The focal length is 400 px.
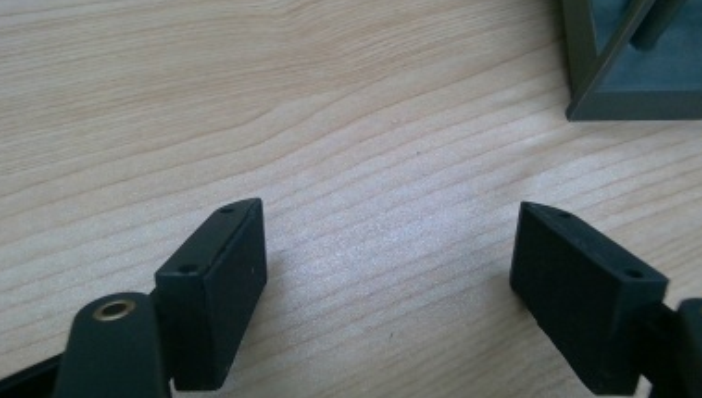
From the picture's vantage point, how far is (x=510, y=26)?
0.530ft

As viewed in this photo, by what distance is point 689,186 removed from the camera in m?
0.128

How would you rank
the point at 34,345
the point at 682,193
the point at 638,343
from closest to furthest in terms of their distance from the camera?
the point at 638,343 → the point at 34,345 → the point at 682,193

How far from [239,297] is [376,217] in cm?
5.3

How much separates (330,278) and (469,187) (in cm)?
5.2

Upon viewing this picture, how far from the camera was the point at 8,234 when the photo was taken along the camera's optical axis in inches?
4.55

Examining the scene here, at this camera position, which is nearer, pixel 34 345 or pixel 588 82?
pixel 34 345

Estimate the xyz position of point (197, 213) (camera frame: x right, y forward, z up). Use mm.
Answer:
(-46, 120, -4)

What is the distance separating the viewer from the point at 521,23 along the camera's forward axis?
0.534 ft

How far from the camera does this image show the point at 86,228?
117 mm

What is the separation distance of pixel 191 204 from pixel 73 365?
0.239ft

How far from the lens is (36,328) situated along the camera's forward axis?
0.103 m

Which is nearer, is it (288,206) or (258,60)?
(288,206)

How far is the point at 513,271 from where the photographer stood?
0.109 m

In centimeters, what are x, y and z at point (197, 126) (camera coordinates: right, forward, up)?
(-5.2, 13.5, 2.4)

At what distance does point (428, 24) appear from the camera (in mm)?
161

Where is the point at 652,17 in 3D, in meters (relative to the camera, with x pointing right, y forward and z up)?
(0.092, 0.122, 0.055)

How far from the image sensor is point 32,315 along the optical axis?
10.5 centimetres

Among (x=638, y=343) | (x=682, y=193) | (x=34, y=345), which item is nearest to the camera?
(x=638, y=343)

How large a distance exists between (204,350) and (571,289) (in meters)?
0.065

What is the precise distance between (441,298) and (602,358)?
0.047m

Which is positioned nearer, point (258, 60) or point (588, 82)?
point (588, 82)
